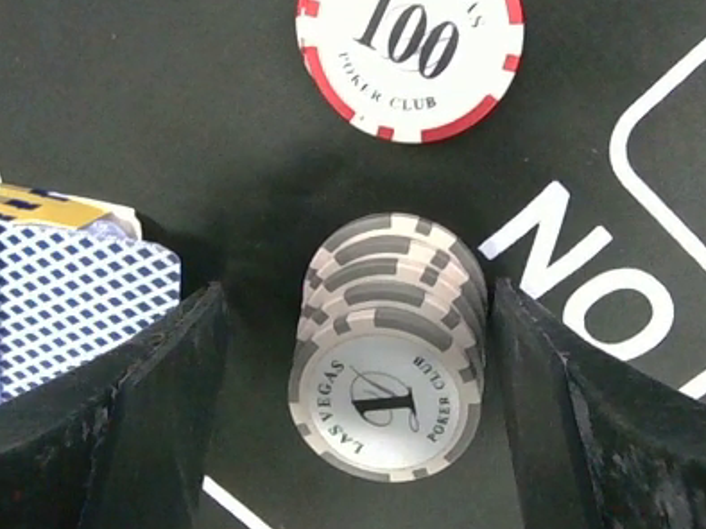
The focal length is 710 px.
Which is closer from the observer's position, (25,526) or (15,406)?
(25,526)

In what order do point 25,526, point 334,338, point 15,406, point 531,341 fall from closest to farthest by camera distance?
1. point 25,526
2. point 15,406
3. point 531,341
4. point 334,338

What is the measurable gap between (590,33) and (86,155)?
10.9 centimetres

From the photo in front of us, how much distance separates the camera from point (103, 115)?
0.498 feet

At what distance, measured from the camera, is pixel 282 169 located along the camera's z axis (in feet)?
0.49

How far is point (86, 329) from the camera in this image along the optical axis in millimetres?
151

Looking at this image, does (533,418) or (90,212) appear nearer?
(533,418)

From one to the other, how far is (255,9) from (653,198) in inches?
3.47

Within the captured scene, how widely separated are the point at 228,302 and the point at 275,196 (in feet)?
0.09

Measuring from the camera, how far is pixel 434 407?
13.8 cm

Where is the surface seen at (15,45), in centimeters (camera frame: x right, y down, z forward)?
(-7.2, -4.7, 14.9)

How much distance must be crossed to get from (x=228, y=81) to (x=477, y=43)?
5.2 centimetres

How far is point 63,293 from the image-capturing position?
0.486 feet

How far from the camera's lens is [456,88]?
0.417 ft

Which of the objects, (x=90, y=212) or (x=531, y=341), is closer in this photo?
(x=531, y=341)

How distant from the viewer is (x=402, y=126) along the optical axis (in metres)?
0.13

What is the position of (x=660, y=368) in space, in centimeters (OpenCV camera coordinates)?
(6.7, 2.3, 15.2)

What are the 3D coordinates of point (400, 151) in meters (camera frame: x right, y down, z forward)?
(0.010, -0.023, 0.143)

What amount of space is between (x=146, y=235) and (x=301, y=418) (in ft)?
0.18

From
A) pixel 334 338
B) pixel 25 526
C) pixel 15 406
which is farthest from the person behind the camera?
pixel 334 338

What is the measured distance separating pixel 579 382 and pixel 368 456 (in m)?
0.07

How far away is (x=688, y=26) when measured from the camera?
12.4 cm

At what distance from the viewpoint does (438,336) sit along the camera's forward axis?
0.438 feet
